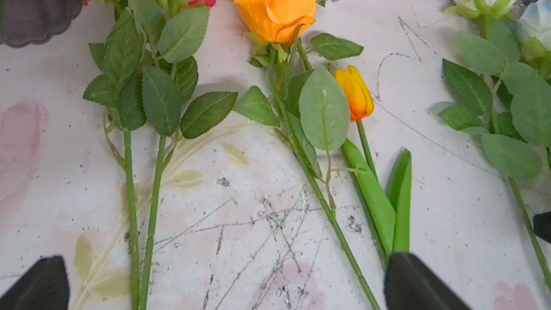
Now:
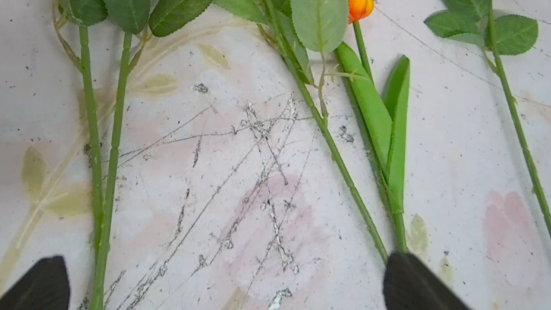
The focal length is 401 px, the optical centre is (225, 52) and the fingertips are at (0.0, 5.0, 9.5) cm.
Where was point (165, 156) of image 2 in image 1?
[192, 244]
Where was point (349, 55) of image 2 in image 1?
[354, 151]
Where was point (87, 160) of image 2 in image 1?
[127, 247]
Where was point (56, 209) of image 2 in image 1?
[100, 291]
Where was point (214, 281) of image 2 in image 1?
out of view
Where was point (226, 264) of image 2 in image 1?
out of view
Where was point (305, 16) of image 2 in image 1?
[312, 119]
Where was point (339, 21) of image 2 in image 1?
[341, 122]
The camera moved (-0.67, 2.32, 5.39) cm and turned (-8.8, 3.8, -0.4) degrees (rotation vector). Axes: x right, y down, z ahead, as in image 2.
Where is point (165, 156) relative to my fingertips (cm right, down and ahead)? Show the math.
In image 1: (192, 244)
Lens distortion: small, but non-square pixels can throw off triangulation
Estimated depth ≈ 24.7 cm
Right of the camera ≈ -3.7 cm
Down from the camera ≈ 6.0 cm
From the fingertips = (right, down, depth) - fingertips = (-3.7, 6.0, 24.7) - (0.0, 5.0, 9.5) = (-3.7, 1.0, 15.2) cm
Would closing now pinch that exact spot? no
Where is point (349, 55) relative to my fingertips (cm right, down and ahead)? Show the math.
In image 1: (354, 151)
Lens distortion: small, but non-square pixels can throw off triangulation
Estimated depth ≈ 28.7 cm
Right of the camera = (x - centre x) * depth / focal length = (349 - 225) * 28.7 / 401 = 8.9 cm
Down from the camera = (y - centre y) * depth / focal length = (55 - 52) * 28.7 / 401 = 0.2 cm
From the fingertips = (right, down, depth) - fingertips = (8.9, 0.2, 28.7) - (0.0, 5.0, 9.5) = (8.9, -4.8, 19.2) cm
Would closing now pinch that exact spot? no
